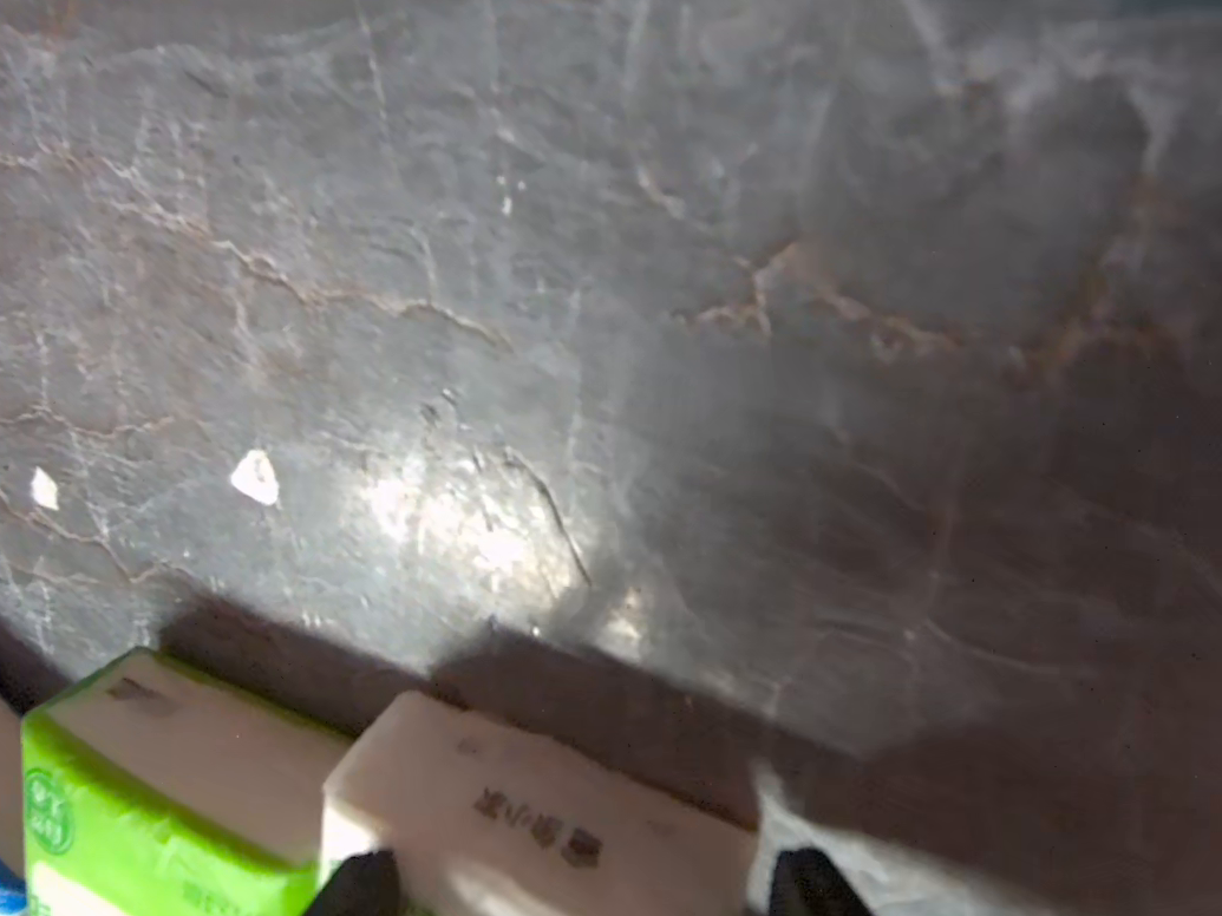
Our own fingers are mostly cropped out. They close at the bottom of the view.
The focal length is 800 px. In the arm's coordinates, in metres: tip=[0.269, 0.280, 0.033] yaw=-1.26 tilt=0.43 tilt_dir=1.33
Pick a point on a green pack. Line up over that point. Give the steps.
Green pack: pixel (547, 910)
Going straight down, the gripper lands at: (576, 902)
Error right in the image ~ -0.002 m
Error up in the image ~ 0.002 m
Image right, in the arm's axes = (cos(yaw), sin(yaw)) = (cos(-1.26), sin(-1.26)) = (0.306, -0.952)
Image up, in the arm's axes = (-sin(yaw), cos(yaw)) = (0.952, 0.306)
Move = error right * image right + error up * image up = -0.002 * (0.306, -0.952) + 0.002 * (0.952, 0.306) = (0.001, 0.003) m
New position = tip + move = (0.269, 0.280) + (0.001, 0.003) = (0.270, 0.283) m
Length of the move = sqrt(0.001**2 + 0.003**2) = 0.003 m
Lined up already (within 0.02 m)? 0.003 < 0.02, so yes
